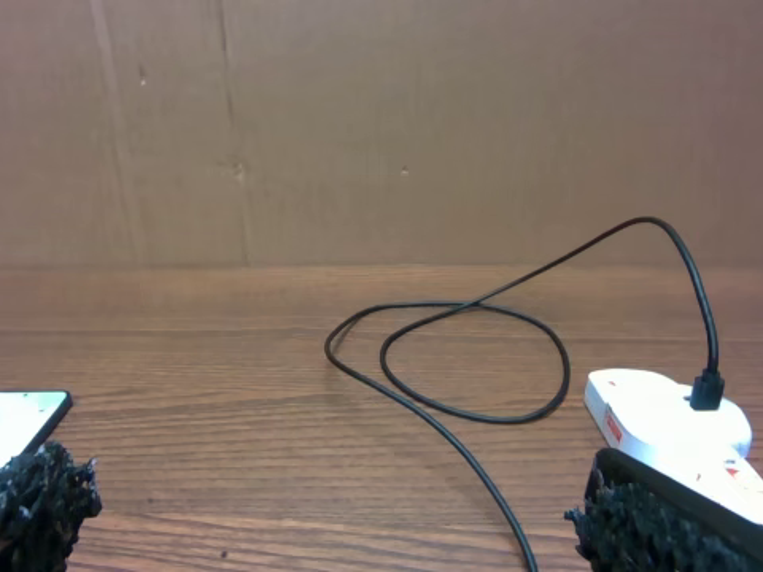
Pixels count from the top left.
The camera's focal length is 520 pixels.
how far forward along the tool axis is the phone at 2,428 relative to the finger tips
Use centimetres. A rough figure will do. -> 22 centimetres
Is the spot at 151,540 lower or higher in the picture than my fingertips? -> lower
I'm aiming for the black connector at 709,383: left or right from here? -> right
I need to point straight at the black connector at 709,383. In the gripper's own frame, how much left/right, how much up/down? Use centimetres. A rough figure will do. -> 21 centimetres to the right, 10 centimetres down
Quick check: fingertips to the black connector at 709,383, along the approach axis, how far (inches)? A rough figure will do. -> 7 inches
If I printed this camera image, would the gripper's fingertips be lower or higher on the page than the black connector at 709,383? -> lower
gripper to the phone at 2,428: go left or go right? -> left
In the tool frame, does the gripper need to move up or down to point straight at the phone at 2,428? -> down
